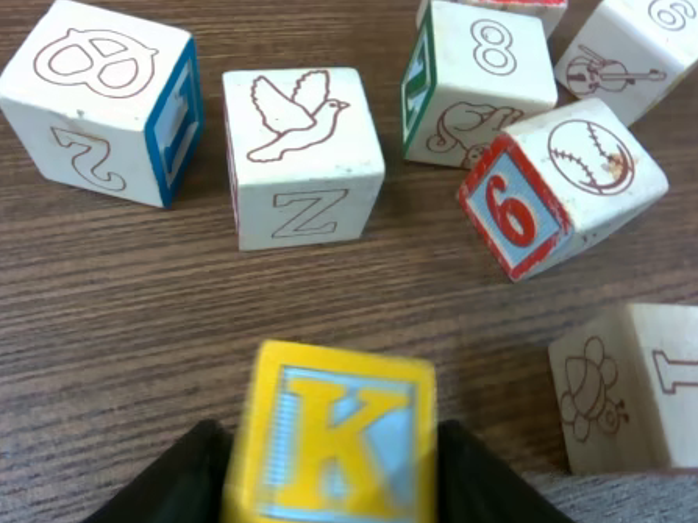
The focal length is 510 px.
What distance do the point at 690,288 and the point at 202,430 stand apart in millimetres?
133

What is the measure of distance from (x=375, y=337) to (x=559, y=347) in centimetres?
4.3

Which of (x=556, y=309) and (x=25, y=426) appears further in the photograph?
(x=556, y=309)

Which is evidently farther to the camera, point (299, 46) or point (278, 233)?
point (299, 46)

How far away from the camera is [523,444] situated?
0.372 feet

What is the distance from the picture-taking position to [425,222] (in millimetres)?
134

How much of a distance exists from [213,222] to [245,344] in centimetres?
3.2

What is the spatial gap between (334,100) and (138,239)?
5.6 centimetres

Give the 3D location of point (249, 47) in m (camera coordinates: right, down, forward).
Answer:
(-0.030, -0.063, 0.150)

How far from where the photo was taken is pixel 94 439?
0.10m

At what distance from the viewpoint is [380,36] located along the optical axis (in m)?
0.16

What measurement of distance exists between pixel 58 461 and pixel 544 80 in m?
0.13

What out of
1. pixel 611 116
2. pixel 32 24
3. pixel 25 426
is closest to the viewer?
pixel 25 426

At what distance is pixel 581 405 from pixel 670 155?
9.9 cm

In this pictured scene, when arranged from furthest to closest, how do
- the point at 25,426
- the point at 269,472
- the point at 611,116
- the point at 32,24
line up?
the point at 32,24 → the point at 611,116 → the point at 25,426 → the point at 269,472

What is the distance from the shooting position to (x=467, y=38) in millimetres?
122

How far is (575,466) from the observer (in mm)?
110

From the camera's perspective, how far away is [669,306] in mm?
100

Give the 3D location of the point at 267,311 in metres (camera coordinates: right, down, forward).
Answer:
(-0.019, 0.011, 0.116)

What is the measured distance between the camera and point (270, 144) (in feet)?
0.33

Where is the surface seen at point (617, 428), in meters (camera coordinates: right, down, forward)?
(0.052, 0.032, 0.098)

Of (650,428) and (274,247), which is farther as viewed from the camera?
(274,247)

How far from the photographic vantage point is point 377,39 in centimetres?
16.0
